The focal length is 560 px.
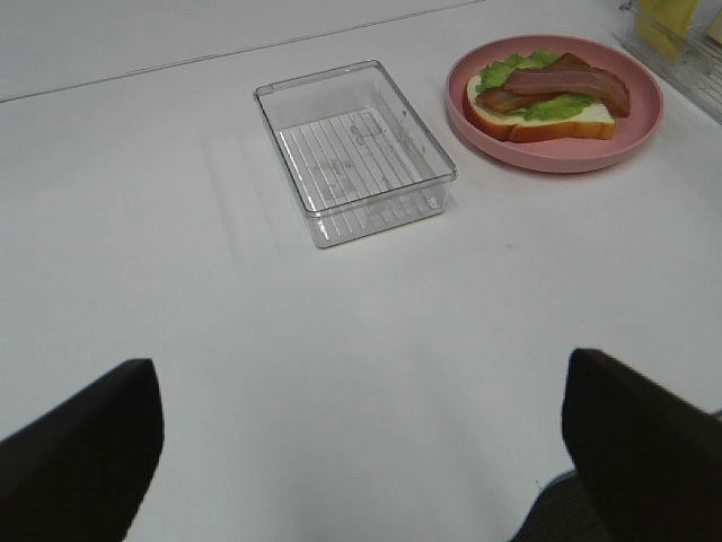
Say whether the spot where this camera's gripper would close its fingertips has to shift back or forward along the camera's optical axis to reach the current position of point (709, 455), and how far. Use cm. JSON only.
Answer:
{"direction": "back", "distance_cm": 4.3}

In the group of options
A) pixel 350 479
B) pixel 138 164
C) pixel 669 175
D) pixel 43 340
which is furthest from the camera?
pixel 138 164

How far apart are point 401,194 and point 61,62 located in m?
0.491

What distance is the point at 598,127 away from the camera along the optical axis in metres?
0.539

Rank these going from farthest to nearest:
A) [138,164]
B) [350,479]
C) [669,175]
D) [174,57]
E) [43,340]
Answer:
1. [174,57]
2. [138,164]
3. [669,175]
4. [43,340]
5. [350,479]

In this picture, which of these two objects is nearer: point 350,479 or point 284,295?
point 350,479

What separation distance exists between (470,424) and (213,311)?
0.687 ft

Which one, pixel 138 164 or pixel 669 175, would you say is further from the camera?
pixel 138 164

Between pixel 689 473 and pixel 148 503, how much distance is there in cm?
33.9

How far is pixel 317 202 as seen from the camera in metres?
0.511

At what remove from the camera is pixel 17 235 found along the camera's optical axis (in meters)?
0.496

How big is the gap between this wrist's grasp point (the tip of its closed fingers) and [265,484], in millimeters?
261

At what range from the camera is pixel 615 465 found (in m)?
0.101

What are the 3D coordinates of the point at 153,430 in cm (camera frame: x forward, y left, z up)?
(11.6, 4.3, -3.8)

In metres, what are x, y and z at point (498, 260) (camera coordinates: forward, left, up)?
(0.459, -0.115, -0.011)

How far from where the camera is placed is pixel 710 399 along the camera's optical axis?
37.4cm

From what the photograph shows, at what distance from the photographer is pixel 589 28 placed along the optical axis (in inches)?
27.31

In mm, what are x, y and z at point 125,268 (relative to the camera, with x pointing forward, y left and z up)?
(467, 195, -18)

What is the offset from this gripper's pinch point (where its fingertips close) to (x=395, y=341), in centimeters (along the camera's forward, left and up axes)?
(29.0, -2.7, -3.9)

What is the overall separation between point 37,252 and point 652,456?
1.668 feet

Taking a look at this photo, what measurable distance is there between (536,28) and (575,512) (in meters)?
0.568

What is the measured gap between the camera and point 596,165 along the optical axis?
0.507 m

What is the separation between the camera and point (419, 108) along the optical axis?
600 mm

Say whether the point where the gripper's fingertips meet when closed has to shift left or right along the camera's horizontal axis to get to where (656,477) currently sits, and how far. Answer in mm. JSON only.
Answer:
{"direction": "right", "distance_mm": 47}

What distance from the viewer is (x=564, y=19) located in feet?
2.331

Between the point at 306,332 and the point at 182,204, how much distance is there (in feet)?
0.614

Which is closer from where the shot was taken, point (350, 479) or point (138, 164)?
point (350, 479)
